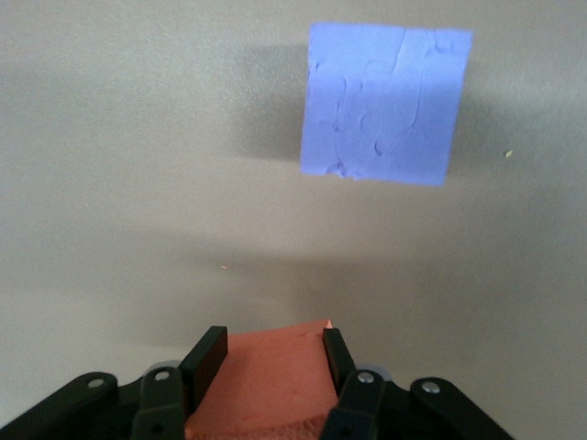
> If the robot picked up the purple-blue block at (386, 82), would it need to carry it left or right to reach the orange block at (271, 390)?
Left
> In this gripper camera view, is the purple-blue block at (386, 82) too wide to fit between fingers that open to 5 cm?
Yes
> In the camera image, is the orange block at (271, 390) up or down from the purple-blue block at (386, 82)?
Down
